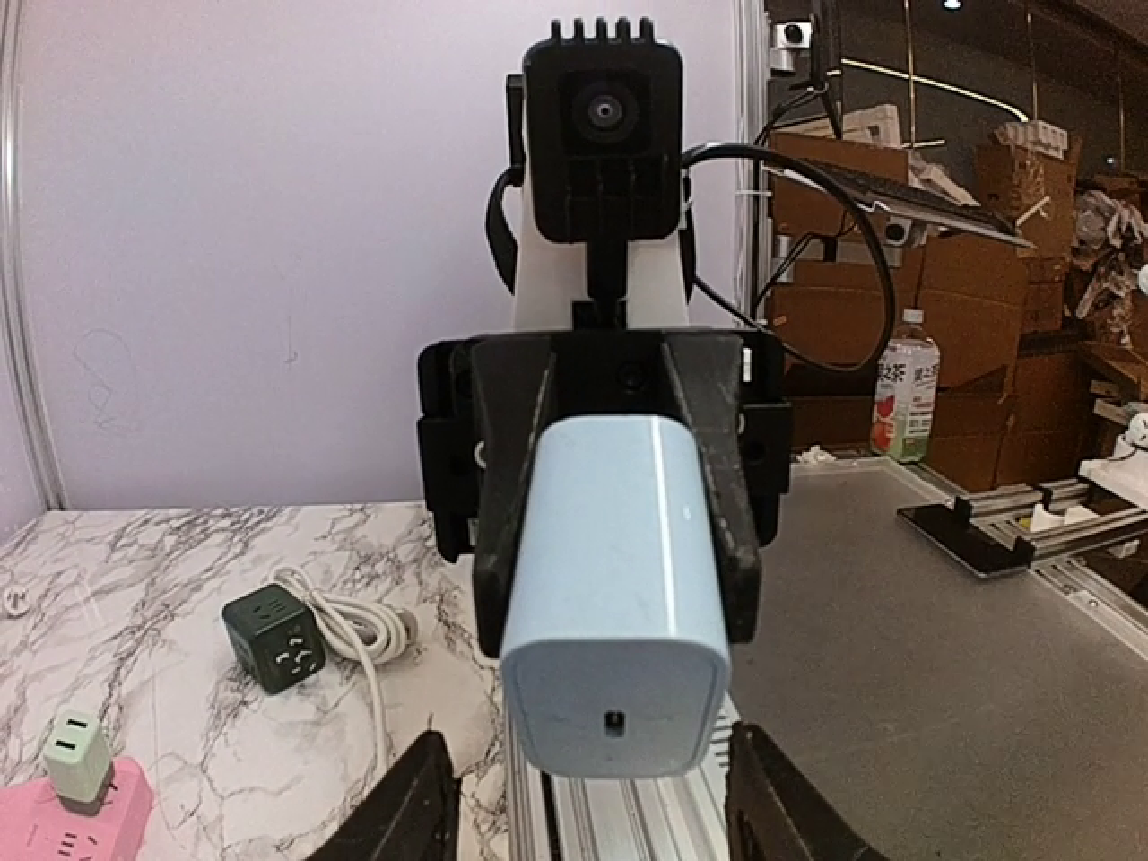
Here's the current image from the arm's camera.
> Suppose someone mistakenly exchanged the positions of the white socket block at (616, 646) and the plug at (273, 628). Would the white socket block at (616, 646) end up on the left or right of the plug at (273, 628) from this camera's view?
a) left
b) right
a
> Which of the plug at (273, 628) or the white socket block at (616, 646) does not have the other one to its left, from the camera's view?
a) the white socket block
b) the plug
b
